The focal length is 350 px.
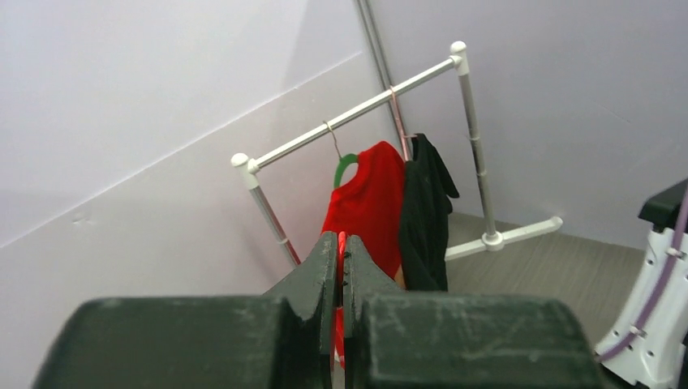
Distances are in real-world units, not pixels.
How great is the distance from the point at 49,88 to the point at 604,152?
1093 mm

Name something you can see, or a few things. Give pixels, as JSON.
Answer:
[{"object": "red cable", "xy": [341, 240]}]

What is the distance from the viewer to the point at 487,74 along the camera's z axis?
862mm

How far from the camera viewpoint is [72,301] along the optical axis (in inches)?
24.46

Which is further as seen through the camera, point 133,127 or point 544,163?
point 544,163

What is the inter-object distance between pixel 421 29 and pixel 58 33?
30.36 inches

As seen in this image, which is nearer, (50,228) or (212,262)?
(50,228)

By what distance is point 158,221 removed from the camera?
703 millimetres

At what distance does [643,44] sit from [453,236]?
633mm

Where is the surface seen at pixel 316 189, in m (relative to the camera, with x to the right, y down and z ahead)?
(-0.074, -0.021, 0.973)

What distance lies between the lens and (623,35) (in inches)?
25.56

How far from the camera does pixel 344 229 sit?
2.184 feet

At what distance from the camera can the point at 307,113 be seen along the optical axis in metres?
0.916

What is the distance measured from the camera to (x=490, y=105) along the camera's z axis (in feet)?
2.970

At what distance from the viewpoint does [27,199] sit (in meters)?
0.562

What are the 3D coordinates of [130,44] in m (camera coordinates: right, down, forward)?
(-0.386, -0.276, 0.627)

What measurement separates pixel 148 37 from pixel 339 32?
1.604ft

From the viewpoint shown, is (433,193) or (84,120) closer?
(84,120)
